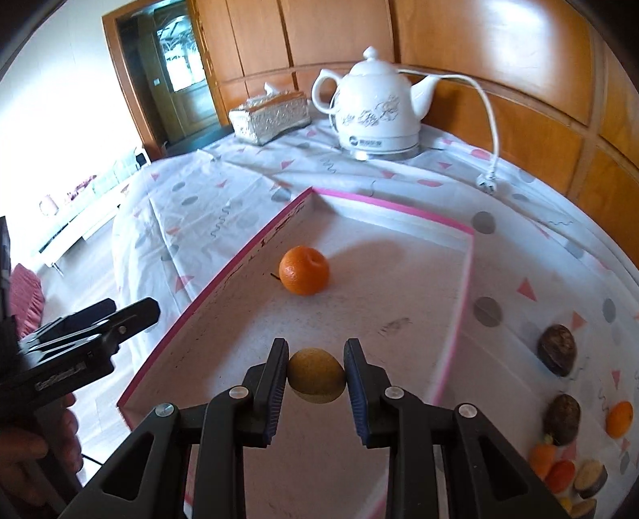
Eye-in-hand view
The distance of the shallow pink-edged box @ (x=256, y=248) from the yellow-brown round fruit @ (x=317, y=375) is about 154 millimeters.
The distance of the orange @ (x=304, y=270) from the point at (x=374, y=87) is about 303 millimeters.
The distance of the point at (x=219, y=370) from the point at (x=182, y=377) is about 36 millimeters.
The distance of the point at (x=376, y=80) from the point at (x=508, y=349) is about 375 millimeters.
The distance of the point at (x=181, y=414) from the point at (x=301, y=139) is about 524 millimeters.
